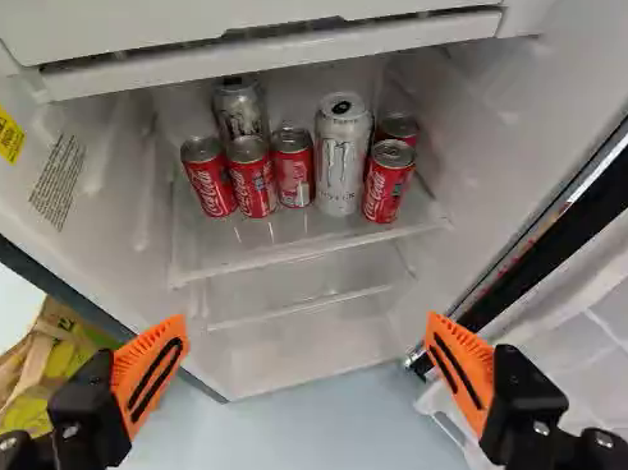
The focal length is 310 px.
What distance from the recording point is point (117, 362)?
12.7 centimetres

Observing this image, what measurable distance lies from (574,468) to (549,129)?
0.906 ft

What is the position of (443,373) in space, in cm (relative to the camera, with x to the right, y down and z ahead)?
(6.7, 7.2, 15.4)

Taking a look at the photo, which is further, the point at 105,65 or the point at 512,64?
the point at 512,64

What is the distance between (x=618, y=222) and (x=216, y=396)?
0.642 m

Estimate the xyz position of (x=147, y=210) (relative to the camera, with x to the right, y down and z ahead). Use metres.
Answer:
(-0.195, -0.029, 0.353)

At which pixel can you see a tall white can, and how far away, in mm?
(340,156), 366 mm

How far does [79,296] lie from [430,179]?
451 millimetres

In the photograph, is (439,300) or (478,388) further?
(439,300)

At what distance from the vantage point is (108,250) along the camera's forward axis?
0.852 ft

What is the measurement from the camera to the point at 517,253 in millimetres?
354

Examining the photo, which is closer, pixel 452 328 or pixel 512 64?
pixel 452 328

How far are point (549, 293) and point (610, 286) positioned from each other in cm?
10.1

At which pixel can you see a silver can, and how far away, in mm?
(241, 109), 385 mm

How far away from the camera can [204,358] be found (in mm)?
470

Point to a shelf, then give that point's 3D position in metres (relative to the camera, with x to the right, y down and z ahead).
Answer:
[312, 247], at (-0.002, 0.017, 0.414)

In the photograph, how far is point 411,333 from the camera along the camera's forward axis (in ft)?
2.088

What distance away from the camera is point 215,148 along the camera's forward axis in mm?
389

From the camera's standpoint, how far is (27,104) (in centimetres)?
19.4

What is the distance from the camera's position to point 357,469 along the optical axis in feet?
1.859
